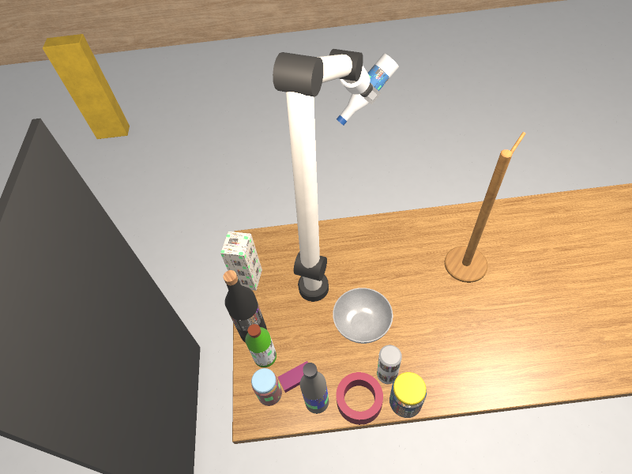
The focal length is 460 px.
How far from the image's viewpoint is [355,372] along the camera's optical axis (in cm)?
114.3

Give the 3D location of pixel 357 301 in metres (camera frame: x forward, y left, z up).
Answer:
(1.289, -0.116, -0.181)

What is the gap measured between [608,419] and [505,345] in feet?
3.631

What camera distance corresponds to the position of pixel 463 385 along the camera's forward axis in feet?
3.789

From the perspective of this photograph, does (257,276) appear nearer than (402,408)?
No

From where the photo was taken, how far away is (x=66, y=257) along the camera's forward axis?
3.701 ft

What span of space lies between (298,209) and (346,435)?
126.9 cm

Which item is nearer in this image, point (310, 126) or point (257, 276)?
point (310, 126)

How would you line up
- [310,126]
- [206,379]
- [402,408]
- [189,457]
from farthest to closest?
[206,379], [189,457], [402,408], [310,126]

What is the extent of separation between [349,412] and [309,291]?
35.3 centimetres

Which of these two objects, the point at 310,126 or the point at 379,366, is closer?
the point at 310,126

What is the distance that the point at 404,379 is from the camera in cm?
106.1

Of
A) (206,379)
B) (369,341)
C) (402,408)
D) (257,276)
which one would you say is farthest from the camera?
(206,379)

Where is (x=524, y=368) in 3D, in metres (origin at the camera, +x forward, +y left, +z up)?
(1.169, -0.530, -0.335)

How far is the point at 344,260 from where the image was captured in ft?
4.578

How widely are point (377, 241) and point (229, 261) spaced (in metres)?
0.467

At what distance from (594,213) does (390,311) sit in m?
0.751

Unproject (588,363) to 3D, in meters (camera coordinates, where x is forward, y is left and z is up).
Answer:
(1.166, -0.691, -0.320)

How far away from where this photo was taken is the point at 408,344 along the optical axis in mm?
1226

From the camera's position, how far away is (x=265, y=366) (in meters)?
1.212

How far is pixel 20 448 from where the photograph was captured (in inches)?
78.63

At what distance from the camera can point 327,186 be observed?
2.763m

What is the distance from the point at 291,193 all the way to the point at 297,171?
5.871 ft
